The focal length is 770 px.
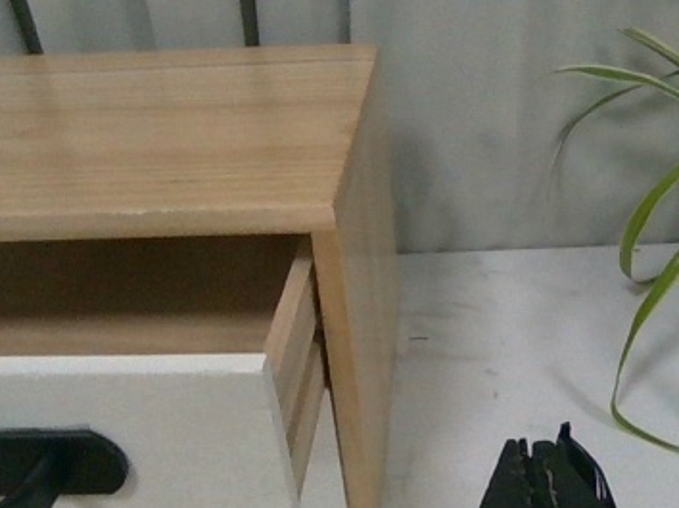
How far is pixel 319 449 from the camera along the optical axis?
0.375m

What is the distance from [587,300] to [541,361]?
0.095 m

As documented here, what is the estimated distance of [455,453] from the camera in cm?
47.7

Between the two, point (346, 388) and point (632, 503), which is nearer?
point (346, 388)

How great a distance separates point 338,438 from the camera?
37.0 centimetres

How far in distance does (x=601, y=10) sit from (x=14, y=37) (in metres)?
0.443

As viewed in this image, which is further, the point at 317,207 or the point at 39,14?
the point at 39,14

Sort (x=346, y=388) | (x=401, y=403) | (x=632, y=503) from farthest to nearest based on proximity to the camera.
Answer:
(x=401, y=403)
(x=632, y=503)
(x=346, y=388)

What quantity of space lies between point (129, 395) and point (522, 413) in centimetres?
32.0

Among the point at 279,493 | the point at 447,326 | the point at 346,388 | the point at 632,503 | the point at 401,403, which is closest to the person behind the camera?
the point at 279,493

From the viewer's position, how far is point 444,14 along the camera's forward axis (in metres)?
0.576

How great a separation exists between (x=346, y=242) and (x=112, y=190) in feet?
0.330

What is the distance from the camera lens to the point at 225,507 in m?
0.277

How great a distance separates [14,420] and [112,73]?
31.3cm

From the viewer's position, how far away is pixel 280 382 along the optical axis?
26.2 cm

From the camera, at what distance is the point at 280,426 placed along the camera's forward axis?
261 millimetres

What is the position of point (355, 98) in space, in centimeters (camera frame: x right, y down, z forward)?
(1.0, -8.6, 42.8)

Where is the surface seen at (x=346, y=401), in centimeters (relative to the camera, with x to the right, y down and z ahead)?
(0.4, 6.9, 35.8)

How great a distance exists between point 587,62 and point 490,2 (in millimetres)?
91

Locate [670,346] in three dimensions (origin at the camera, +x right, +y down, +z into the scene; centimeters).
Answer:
(24.7, 6.9, 54.4)

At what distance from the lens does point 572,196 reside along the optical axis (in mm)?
654

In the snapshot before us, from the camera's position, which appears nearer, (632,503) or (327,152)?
(327,152)

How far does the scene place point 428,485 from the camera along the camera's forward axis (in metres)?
0.455
